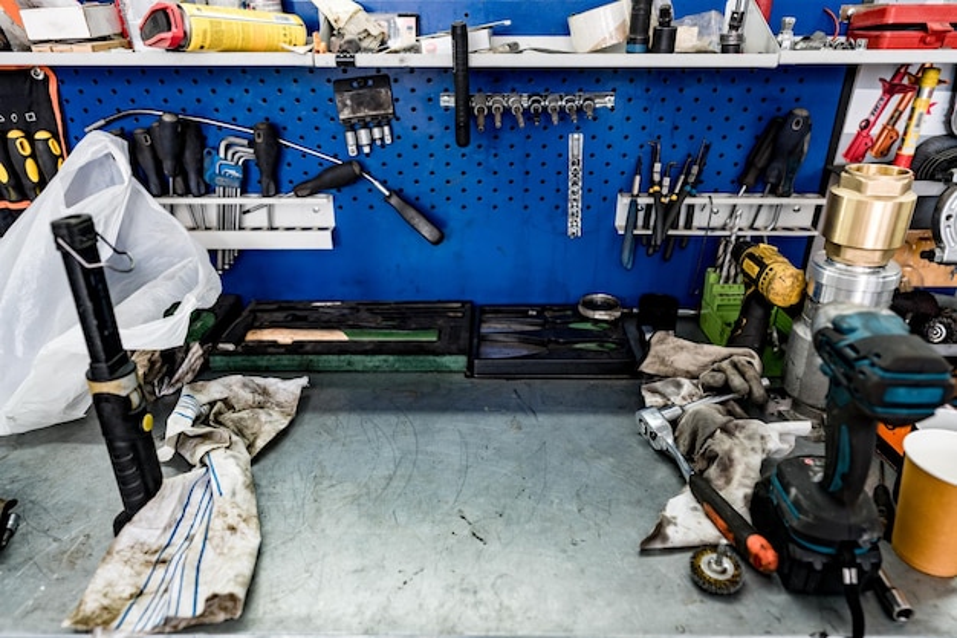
(1) is the cordless drill seen at (836, 478) thinner than 50 mm across
Solution: Nope
(2) Longest side of the tool tray seen at (356, 341) — how long in mm?
Solution: About 348 mm
(3) The cordless drill seen at (836, 478): how long in mm?
Solution: About 247 mm
(4) What's the as-the-crow-flies distance from the cordless drill seen at (836, 478) to the tool tray seen at (356, 341) in mm?
Solution: About 616 mm
(5) closest to cam between the tool tray seen at (356, 341) and the white rag with blue stripe seen at (193, 519)?
Solution: The white rag with blue stripe
